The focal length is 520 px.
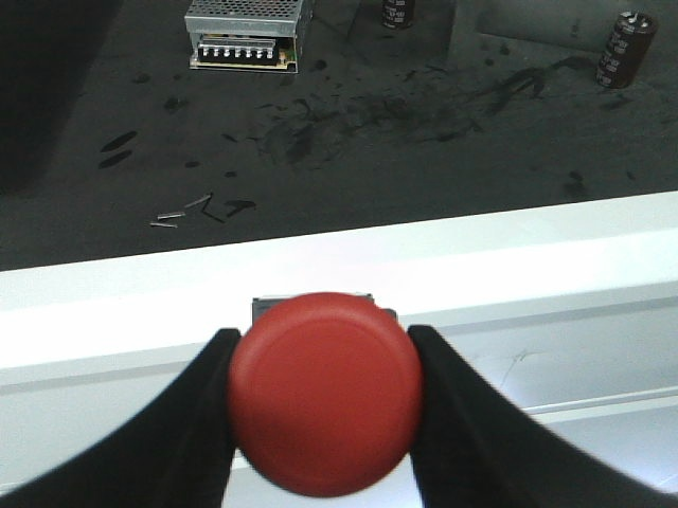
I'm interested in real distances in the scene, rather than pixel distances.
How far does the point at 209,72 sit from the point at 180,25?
3.51 inches

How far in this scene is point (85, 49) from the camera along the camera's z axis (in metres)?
0.491

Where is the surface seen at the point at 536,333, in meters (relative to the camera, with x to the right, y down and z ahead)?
(0.130, 0.064, 0.327)

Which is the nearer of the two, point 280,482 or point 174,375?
point 280,482

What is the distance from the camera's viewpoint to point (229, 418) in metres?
0.095

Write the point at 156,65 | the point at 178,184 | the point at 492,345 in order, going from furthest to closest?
the point at 156,65, the point at 178,184, the point at 492,345

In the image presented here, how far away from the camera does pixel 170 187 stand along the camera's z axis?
37.1 centimetres

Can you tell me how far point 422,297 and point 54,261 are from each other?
9.05 inches

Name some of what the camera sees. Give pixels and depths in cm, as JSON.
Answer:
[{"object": "red-capped switch", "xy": [323, 407], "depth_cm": 9.3}]

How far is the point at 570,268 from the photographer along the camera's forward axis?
29.6 cm

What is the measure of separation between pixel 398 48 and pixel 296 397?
438 millimetres

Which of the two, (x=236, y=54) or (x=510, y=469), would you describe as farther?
(x=236, y=54)

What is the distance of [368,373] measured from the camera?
3.73 inches

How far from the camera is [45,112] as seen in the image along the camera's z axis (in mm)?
431

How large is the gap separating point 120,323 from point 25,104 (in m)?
0.261

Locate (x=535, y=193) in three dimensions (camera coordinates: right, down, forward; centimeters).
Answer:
(14.1, -2.6, 35.7)

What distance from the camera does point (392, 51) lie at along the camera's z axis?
47.4cm

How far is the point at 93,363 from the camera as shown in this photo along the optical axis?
0.284 meters
